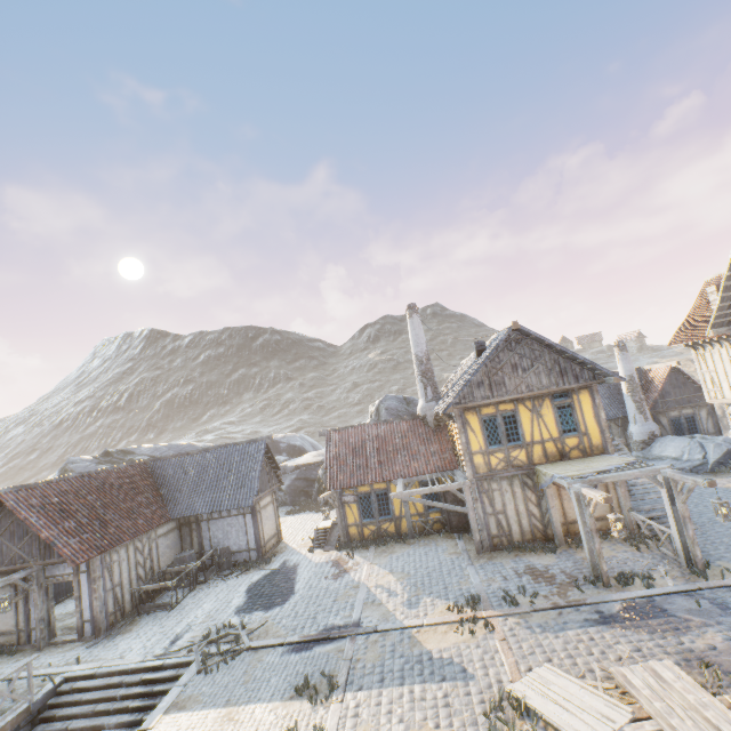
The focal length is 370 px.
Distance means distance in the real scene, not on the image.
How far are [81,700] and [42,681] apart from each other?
1.79m

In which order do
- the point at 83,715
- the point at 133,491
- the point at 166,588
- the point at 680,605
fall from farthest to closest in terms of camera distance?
the point at 133,491
the point at 166,588
the point at 83,715
the point at 680,605

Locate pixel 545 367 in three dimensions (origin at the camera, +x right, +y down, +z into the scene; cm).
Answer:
(744, 7, 1512)

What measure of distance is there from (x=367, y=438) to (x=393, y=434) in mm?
1467

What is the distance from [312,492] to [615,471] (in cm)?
2357

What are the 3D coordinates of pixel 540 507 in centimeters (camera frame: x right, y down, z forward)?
(712, 578, 1484)

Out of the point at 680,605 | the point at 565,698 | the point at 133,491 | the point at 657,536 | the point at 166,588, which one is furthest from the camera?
the point at 133,491

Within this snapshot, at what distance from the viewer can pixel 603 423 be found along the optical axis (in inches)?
588

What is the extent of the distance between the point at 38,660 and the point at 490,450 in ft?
59.5

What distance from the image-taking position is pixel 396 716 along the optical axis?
777cm

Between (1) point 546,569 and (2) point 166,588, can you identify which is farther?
(2) point 166,588

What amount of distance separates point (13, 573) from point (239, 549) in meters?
8.54

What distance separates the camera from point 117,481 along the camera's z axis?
60.1ft

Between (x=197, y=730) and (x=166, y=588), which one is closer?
(x=197, y=730)

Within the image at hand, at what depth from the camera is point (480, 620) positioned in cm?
1051

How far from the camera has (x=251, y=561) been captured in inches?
714

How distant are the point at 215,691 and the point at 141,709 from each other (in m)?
2.81

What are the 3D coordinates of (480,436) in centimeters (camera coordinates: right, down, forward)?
(483, 300, 1537)

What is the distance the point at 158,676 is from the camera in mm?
10914

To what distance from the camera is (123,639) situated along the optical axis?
13195mm

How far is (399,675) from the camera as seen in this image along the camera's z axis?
352 inches

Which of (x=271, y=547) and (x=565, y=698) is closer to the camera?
(x=565, y=698)

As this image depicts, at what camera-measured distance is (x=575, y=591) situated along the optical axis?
36.4 ft
